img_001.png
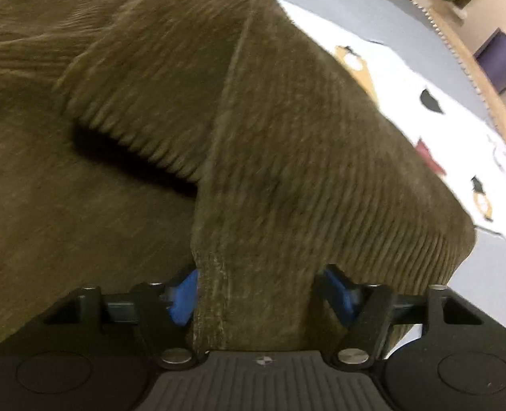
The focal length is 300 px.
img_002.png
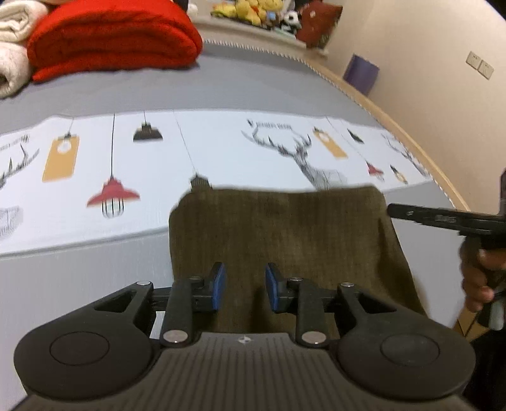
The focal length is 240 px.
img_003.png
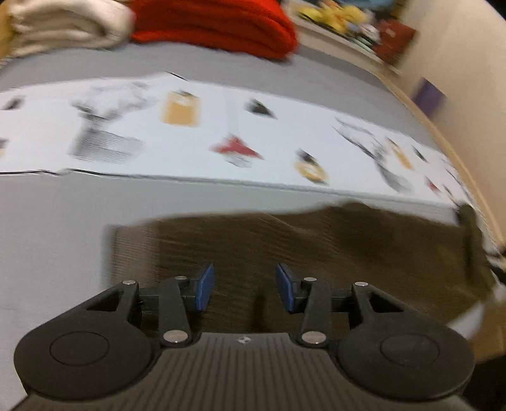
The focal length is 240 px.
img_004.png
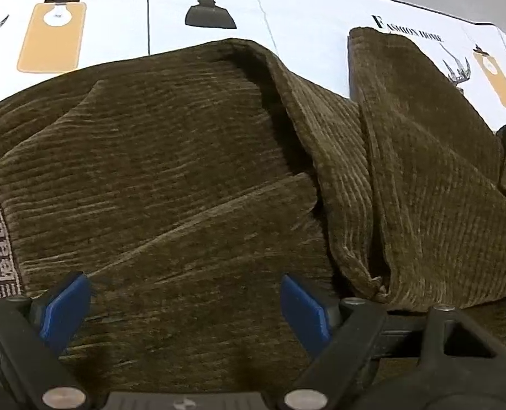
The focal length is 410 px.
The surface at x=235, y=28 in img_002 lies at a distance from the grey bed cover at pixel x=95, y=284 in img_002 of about 53 in.
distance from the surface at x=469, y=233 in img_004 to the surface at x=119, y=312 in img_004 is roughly 10 in
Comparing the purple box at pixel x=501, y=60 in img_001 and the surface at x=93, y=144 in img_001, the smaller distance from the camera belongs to the surface at x=93, y=144 in img_001.
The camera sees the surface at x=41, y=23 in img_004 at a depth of 14 in.
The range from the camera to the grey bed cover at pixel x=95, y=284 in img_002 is 8 in.
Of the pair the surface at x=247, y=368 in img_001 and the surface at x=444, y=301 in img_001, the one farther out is the surface at x=444, y=301 in img_001.
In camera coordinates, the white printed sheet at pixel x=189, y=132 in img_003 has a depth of 15 in.
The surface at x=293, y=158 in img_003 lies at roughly 16 in from the camera.
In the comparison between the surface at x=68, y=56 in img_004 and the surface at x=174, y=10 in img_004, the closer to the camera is the surface at x=68, y=56 in img_004.
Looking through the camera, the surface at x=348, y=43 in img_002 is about 47 in away.
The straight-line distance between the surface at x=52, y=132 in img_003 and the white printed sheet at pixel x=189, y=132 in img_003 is 10 in.
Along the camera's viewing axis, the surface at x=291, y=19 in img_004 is 18 in out.
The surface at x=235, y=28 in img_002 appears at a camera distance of 40 in.
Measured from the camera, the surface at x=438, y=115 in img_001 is 16 in away.
